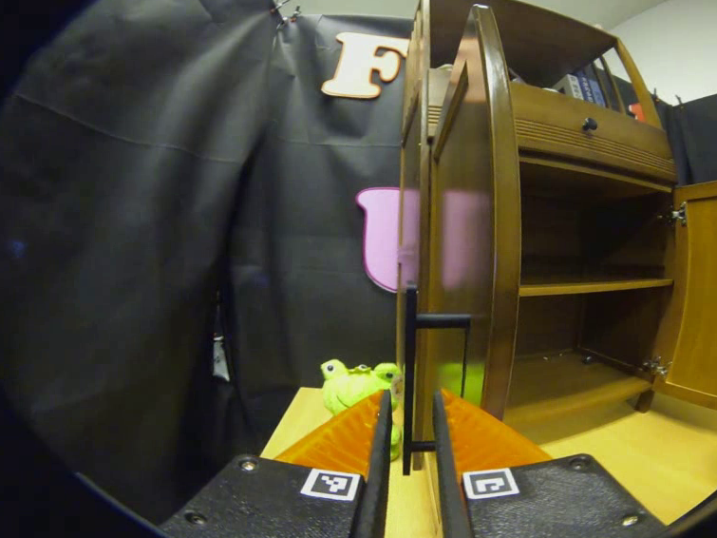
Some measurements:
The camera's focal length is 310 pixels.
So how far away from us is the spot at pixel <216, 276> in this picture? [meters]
0.541 m, roughly.
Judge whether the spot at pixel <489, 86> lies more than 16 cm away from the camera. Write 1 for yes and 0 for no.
0
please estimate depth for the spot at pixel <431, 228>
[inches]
Approximately 14.1 in.
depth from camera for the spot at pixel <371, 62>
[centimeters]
Estimated at 70.6 cm.
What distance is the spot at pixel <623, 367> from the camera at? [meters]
Close to 0.494 m.
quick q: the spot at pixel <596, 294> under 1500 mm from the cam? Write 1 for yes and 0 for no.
1
